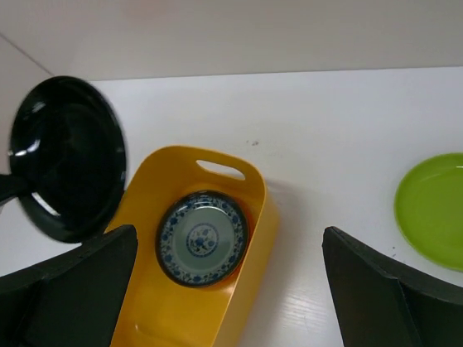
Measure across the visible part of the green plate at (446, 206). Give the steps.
Real span ≈ 14.5 cm
Opposite edges: (446, 154), (446, 266)
Span in the image = 266 - 154 = 112 px
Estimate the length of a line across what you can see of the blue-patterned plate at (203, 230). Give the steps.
Real span ≈ 14.6 cm
Opposite edges: (202, 191), (202, 286)
Span in the image = 286 - 191 = 95 px
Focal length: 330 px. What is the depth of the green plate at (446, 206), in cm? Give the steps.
Depth = focal length * real span / span in the image = 330 * 14.5 / 112 = 42.7 cm
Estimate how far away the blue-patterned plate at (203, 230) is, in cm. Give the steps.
Depth = focal length * real span / span in the image = 330 * 14.6 / 95 = 50.7 cm
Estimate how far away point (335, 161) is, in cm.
49.0
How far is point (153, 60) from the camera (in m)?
0.65
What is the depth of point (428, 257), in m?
0.40
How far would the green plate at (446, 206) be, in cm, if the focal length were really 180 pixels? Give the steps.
Depth = focal length * real span / span in the image = 180 * 14.5 / 112 = 23.3 cm
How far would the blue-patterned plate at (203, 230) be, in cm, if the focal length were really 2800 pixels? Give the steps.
Depth = focal length * real span / span in the image = 2800 * 14.6 / 95 = 430.3 cm
